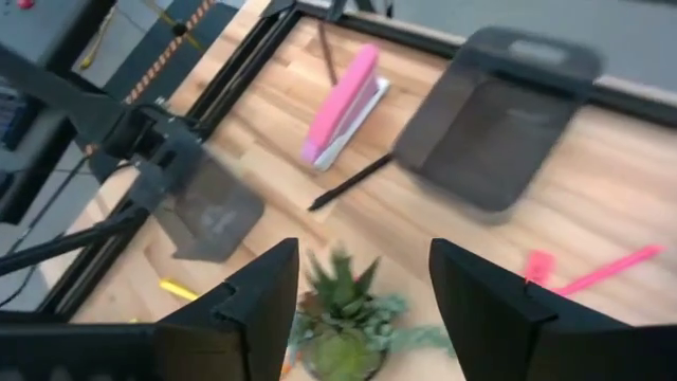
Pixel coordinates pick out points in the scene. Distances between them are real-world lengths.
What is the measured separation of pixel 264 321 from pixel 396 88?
48.9 cm

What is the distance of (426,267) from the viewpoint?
402mm

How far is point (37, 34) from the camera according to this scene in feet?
2.614

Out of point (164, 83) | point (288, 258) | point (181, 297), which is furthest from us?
point (164, 83)

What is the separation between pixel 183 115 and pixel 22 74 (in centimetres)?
26.4

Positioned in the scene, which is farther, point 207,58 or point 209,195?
point 207,58

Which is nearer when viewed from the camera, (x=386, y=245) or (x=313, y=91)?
(x=386, y=245)

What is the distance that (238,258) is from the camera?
0.516m

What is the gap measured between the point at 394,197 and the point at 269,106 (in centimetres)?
29.6

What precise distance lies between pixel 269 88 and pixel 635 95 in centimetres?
51.9

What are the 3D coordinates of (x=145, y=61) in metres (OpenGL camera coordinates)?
(-1.345, 0.941, -2.424)

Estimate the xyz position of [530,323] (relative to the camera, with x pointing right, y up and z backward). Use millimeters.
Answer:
(35, -23, -61)

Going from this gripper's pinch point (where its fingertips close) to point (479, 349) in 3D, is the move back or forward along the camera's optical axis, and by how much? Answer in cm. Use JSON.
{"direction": "back", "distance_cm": 3.1}

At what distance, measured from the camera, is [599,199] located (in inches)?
14.01

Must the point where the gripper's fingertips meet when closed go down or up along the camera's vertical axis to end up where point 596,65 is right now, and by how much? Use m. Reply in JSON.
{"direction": "up", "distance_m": 0.145}

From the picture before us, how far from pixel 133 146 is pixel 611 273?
0.650 metres

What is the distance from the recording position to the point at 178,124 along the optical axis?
0.575 m

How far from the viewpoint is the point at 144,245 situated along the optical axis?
61.2 centimetres

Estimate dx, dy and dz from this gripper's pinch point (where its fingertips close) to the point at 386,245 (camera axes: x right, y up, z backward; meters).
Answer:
(0.054, -0.045, -0.322)

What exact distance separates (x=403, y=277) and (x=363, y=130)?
0.221 meters

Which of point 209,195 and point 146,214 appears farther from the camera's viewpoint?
point 146,214

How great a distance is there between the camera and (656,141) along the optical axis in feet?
1.161

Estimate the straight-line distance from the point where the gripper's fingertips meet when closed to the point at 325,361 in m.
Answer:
0.263

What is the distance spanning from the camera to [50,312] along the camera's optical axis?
0.609 meters

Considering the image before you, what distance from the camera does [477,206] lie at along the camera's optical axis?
0.396 meters

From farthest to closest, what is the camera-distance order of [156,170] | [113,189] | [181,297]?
[113,189] → [156,170] → [181,297]

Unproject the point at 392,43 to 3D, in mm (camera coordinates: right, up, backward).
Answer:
(92, 239, -544)
